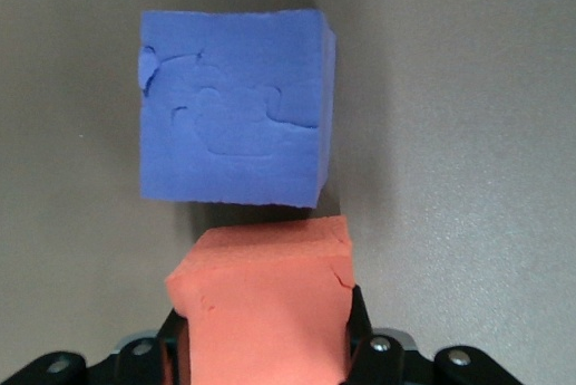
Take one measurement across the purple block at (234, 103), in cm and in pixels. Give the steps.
Physical size ≈ 6.0 cm
Opposite edges: (230, 203), (239, 14)
Apparent size = √((239 - 230)² + (203 - 14)²) = 189 px
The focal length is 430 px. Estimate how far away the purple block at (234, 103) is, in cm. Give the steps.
Distance = focal length · physical size / apparent size = 430 · 6.0 / 189 = 13.7 cm
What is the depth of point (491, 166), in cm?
18.4
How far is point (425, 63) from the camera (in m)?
0.184
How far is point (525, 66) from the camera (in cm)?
17.9
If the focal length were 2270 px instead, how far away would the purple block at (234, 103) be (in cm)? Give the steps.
Distance = focal length · physical size / apparent size = 2270 · 6.0 / 189 = 72.1 cm
